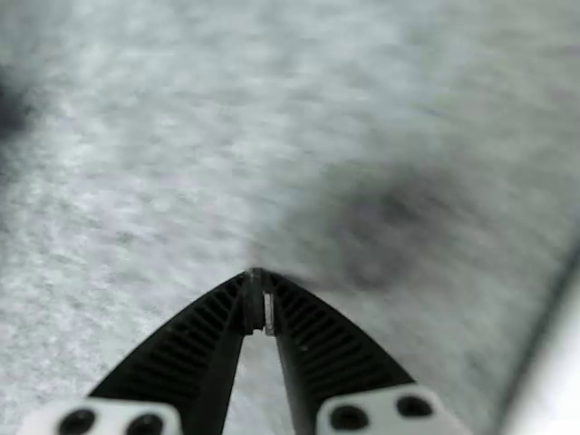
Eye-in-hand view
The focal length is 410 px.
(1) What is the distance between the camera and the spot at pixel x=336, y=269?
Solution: ~5.7 in.
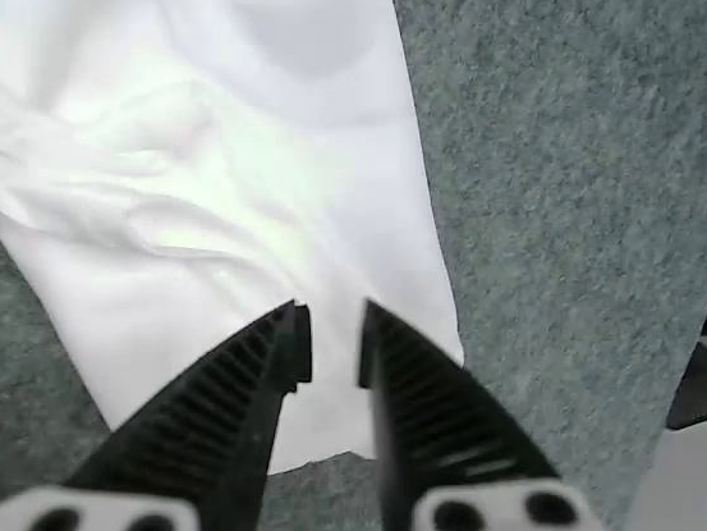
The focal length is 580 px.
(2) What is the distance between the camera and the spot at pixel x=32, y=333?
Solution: ~7.0 in.
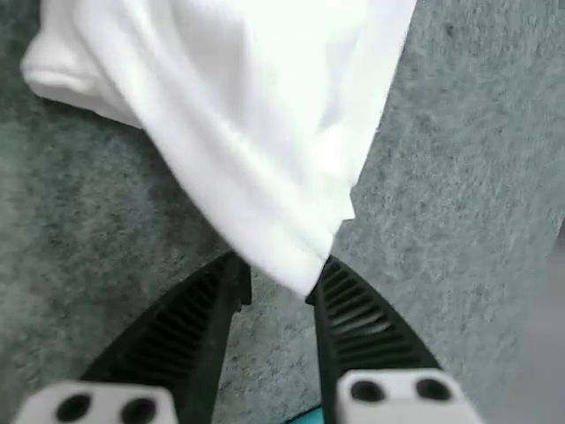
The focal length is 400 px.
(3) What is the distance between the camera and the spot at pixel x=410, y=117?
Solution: ~8.1 in.
